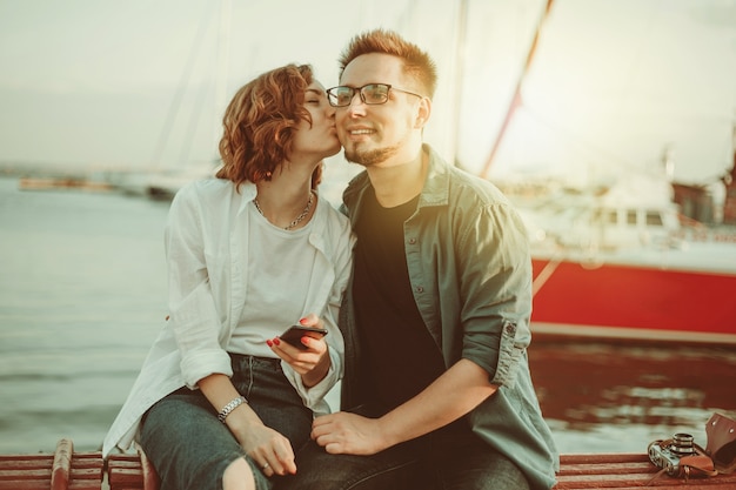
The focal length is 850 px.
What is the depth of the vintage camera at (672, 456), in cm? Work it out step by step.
Edges: (647, 454), (697, 454)
Physical span ≈ 17.3 cm
Apparent span = 697 - 647 = 50 px
Depth = focal length · physical span / apparent span = 850 · 17.3 / 50 = 294.1 cm
